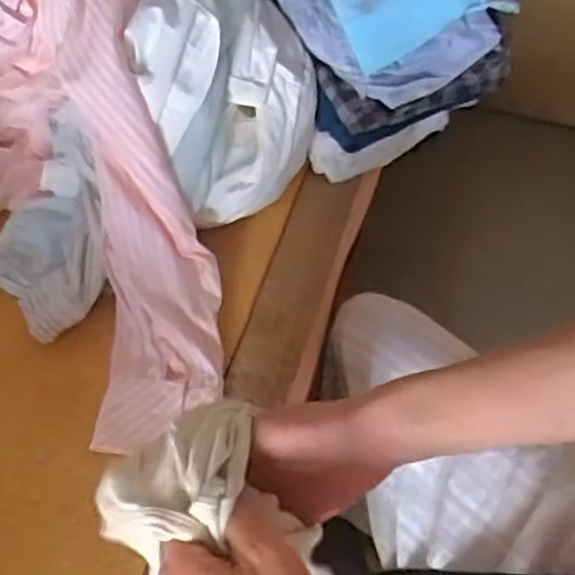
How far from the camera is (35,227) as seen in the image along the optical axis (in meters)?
0.712

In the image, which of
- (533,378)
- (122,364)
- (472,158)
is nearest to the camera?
(533,378)

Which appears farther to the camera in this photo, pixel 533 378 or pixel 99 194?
pixel 99 194

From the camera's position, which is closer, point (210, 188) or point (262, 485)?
point (262, 485)

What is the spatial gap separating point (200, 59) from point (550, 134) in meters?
0.914

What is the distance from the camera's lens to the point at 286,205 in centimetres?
74.3

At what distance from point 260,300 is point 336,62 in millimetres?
235

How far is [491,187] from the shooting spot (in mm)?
1397

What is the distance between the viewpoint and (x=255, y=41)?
26.23 inches

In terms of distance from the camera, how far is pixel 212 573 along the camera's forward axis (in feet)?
1.149

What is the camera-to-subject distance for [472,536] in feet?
1.814

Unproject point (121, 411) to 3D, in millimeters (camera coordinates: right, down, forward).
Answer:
(-142, 105, 627)

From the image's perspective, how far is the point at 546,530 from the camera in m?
0.514

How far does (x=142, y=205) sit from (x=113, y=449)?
215 mm

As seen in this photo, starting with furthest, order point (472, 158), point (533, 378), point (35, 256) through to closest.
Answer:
point (472, 158) > point (35, 256) > point (533, 378)

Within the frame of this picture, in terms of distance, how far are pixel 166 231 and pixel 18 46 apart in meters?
0.226

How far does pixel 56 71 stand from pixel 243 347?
29.8cm

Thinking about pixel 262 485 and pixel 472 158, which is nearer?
pixel 262 485

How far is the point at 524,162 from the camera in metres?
1.368

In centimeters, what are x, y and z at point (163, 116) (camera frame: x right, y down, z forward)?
(-11.0, -15.1, 64.1)

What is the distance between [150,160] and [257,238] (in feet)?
0.465

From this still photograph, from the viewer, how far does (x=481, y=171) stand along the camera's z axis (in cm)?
138.0

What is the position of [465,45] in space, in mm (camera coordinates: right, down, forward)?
(160, -219, 659)
